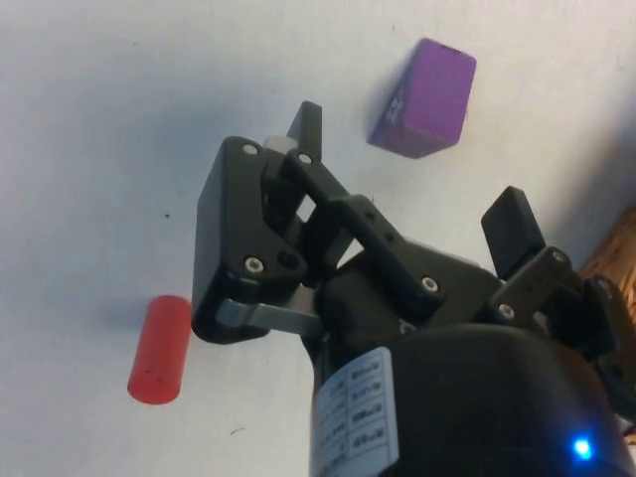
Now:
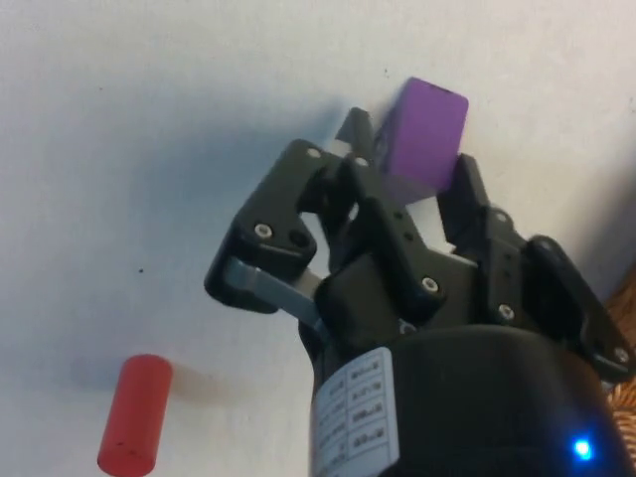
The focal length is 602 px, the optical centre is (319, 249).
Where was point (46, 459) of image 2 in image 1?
[74, 396]
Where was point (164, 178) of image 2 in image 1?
[189, 128]
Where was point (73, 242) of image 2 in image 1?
[105, 188]
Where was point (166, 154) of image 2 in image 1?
[192, 105]
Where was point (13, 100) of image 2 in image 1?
[55, 53]
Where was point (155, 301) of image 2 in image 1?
[178, 245]
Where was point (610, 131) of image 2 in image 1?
[600, 87]
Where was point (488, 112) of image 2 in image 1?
[488, 68]
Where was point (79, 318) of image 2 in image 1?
[109, 260]
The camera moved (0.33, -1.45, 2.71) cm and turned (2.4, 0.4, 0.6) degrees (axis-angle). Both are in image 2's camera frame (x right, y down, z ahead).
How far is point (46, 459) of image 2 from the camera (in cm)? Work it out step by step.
Same point in image 1: (74, 396)
Lens distortion: small
With the camera's turn undone = (74, 396) rotated by (-2.4, -0.4, -0.6) degrees = (68, 426)
Disparity in y = 426 - 459 = -33 px
Pixels from centre = 426 - 249 = 177 px
Depth = (focal length × move down - pixels from centre × move ahead) / disparity = (602 × (-1.45) - 177 × 2.71) / (-33) = (-872.9 - 479.67) / (-33) = -1352.57 / (-33) = 41.0 cm
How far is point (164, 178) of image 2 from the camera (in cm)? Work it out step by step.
Same point in image 1: (189, 128)
Lens distortion: small
With the camera's turn undone = (189, 128) rotated by (-2.4, -0.4, -0.6) degrees = (184, 155)
Disparity in y = 155 - 178 = -23 px
Pixels from centre = 155 - 249 = -94 px
Depth = (focal length × move down - pixels from centre × move ahead) / disparity = (602 × (-1.45) - (-94) × 2.71) / (-23) = (-872.9 - (-254.74)) / (-23) = -618.16 / (-23) = 26.9 cm
